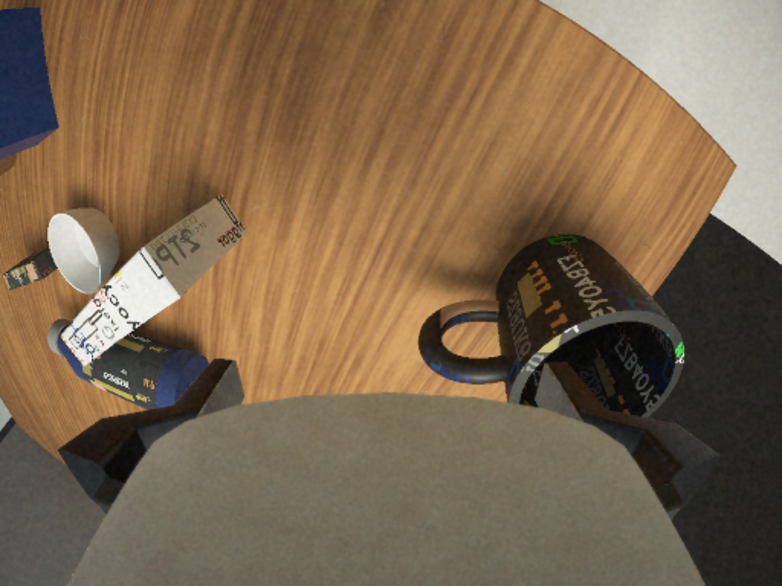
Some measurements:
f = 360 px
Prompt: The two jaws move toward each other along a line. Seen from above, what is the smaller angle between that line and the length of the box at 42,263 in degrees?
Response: 10

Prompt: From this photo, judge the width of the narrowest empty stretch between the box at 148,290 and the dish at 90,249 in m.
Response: 0.005

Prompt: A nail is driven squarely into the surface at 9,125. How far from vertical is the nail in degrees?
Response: 90

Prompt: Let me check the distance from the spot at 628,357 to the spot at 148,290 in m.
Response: 0.209

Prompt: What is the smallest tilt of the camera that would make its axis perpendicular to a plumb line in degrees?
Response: 57

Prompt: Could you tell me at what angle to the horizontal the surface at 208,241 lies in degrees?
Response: 90

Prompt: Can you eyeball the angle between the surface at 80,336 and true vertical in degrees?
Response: 90

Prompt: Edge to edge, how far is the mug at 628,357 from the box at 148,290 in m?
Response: 0.093

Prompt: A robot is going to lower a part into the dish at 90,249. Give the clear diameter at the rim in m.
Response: 0.054

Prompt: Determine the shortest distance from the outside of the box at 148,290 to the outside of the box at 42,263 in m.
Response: 0.048

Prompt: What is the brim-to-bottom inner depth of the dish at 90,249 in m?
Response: 0.021

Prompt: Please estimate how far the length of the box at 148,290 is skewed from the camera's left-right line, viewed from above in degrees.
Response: 28

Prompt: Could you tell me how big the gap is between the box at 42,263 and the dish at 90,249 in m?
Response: 0.010

